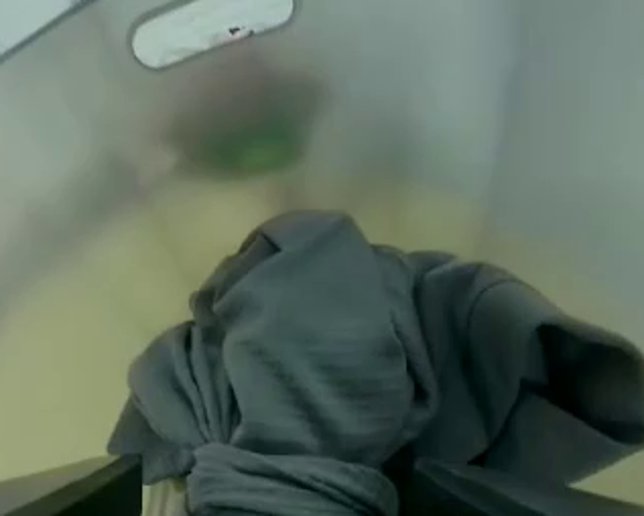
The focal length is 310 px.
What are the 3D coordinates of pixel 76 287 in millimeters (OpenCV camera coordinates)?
(-259, 23, 263)

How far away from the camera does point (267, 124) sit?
0.839ft

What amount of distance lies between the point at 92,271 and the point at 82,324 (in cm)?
6.9

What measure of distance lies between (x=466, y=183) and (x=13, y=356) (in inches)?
22.69

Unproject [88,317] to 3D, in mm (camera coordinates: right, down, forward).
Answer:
(-255, 59, 274)

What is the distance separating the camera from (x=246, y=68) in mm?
235

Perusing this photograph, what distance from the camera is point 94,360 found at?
29.0 centimetres

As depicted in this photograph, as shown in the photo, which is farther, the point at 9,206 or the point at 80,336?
the point at 80,336

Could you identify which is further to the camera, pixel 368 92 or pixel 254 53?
pixel 368 92

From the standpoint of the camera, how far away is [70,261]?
25.4 centimetres

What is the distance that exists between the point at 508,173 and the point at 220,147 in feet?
0.95

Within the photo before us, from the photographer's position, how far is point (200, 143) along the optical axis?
0.25m

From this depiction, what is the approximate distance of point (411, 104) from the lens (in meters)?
0.27

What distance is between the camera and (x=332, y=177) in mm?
284

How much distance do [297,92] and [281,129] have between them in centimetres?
3.3

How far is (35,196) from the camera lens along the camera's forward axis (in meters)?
0.22

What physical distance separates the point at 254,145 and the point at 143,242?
140 millimetres

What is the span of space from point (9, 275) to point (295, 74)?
14.18 inches

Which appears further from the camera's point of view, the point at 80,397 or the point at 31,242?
the point at 80,397

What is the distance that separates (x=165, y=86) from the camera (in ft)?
0.74

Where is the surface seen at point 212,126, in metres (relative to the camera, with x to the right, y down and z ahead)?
(-0.089, -0.114, 0.247)
